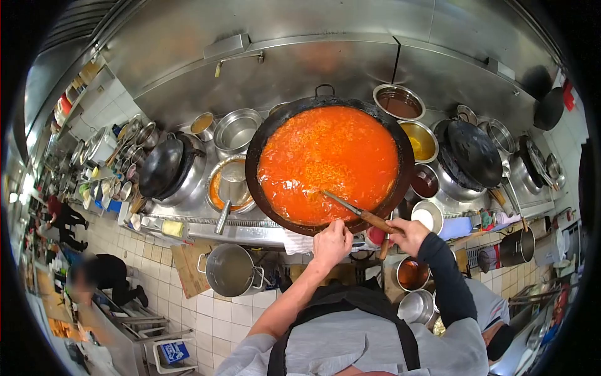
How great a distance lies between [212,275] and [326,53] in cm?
147.3

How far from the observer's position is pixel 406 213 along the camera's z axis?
834 mm

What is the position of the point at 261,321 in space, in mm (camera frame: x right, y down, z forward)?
(-96, 326, 382)

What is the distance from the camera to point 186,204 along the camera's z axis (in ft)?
3.53

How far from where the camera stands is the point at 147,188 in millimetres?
951

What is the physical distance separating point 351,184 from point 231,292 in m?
0.88

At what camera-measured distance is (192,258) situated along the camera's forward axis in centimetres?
158.9

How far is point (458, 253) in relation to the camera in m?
1.31

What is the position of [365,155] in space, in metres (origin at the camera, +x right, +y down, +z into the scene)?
(0.269, -0.134, 0.762)

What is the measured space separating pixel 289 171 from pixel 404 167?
46.5 centimetres

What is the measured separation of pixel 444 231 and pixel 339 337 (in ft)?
2.69

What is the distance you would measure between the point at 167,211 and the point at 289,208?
916 millimetres

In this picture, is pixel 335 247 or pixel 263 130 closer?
pixel 335 247

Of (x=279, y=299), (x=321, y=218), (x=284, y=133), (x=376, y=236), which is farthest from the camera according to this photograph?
(x=284, y=133)

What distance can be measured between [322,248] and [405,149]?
0.53 metres

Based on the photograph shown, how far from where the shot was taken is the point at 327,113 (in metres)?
0.89

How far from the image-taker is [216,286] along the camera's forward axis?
0.95 meters

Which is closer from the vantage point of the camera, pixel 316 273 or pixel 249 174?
pixel 316 273

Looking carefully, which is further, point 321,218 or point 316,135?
point 316,135

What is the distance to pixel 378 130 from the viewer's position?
31.51 inches

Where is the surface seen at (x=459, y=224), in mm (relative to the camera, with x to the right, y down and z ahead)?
(795, 183, 708)

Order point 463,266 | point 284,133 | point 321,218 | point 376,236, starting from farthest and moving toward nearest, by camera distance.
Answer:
point 463,266 → point 284,133 → point 376,236 → point 321,218

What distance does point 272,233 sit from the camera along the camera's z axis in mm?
841
